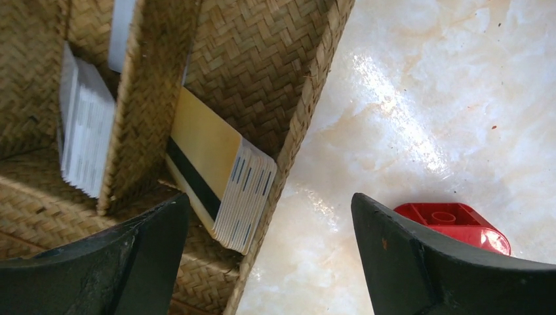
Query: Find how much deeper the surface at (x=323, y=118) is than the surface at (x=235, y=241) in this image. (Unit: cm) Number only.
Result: 3.9
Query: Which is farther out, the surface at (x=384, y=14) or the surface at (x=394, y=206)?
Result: surface at (x=394, y=206)
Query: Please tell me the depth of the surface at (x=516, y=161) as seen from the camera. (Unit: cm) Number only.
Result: 17.9
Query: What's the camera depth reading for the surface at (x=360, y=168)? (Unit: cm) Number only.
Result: 19.3
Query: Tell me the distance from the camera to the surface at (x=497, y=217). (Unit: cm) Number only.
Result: 19.0
